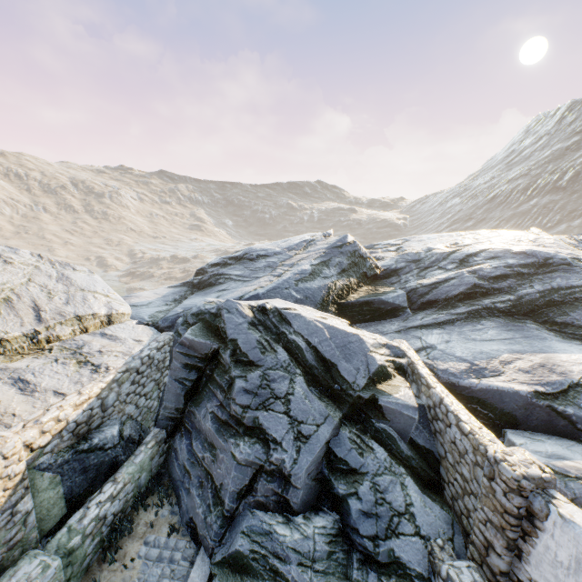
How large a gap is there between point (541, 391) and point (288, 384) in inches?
273

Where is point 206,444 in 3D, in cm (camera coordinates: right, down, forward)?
(-213, 389, 738)

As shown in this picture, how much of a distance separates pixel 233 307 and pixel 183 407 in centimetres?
326

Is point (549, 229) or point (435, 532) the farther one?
point (549, 229)

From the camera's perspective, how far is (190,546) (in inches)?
250

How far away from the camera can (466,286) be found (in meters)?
13.1

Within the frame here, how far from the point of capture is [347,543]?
5676 millimetres

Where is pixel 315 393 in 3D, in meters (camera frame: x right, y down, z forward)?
(0.60, 2.56, 7.29)

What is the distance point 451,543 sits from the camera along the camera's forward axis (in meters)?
5.79

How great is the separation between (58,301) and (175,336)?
230 inches

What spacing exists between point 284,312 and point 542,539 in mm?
6488

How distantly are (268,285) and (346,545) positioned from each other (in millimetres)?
8096

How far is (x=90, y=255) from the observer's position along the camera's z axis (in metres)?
77.3

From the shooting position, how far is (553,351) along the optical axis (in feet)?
31.7

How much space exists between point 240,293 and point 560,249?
1632 cm

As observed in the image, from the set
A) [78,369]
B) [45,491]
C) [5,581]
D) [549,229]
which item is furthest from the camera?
[549,229]

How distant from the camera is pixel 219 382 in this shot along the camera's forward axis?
7.59 m

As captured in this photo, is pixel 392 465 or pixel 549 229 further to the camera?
pixel 549 229

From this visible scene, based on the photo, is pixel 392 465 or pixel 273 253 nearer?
pixel 392 465

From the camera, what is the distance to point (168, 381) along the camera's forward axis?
8.41 m

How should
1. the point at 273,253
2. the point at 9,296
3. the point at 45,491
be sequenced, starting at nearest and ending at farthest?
the point at 45,491, the point at 9,296, the point at 273,253

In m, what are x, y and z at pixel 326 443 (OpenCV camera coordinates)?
(0.76, 3.31, 6.32)

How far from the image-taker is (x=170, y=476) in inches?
316
